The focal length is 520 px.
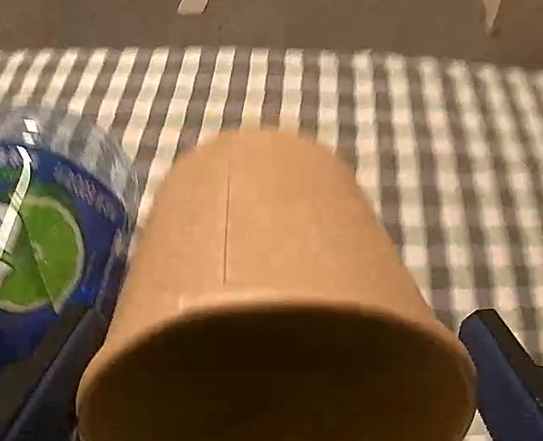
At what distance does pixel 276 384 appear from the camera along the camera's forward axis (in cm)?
14.2

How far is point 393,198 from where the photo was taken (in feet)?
0.736

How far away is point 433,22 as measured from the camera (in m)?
1.183

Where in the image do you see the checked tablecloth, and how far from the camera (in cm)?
[535, 196], 22.5 cm

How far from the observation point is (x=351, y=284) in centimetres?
8.5

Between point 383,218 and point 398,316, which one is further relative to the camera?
point 383,218

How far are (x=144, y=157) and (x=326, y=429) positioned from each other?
6.12 inches

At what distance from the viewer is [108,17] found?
1.189 metres

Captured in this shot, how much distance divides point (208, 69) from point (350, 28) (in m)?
0.991

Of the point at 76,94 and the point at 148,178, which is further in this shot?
the point at 76,94

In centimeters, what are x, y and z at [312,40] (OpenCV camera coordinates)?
(9.5, -41.3, 113.3)

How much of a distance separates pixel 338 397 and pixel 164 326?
2.80 inches

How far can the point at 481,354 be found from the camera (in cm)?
9.6

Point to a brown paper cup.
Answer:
(276,330)

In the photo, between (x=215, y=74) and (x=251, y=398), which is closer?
(x=251, y=398)

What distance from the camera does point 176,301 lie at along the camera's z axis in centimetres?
8.3

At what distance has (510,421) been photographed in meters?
0.080

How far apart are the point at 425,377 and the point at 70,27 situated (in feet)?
4.274

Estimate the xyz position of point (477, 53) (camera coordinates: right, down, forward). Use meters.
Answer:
(0.492, -0.392, 1.112)
